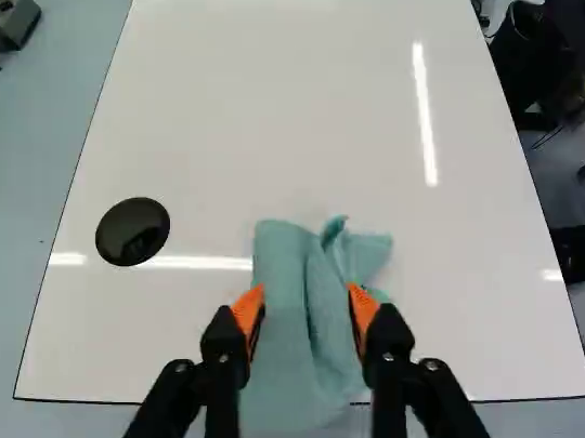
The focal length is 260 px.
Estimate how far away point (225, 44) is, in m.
0.41
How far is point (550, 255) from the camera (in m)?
0.29
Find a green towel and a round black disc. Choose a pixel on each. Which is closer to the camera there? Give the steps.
Green towel: pixel (298, 315), depth ≈ 23.5 cm
Round black disc: pixel (133, 233), depth ≈ 30.6 cm
Depths: 23.5 < 30.6
Closer to the camera: green towel
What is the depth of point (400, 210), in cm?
31.4
